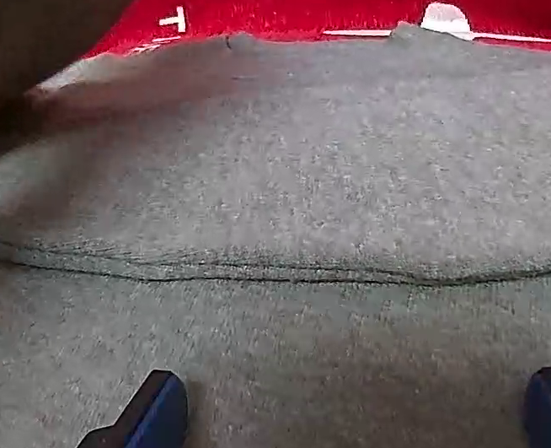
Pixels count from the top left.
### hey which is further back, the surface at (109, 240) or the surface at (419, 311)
the surface at (109, 240)

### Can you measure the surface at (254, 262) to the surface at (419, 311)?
5 centimetres

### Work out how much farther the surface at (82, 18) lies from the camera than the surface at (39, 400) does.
7 centimetres

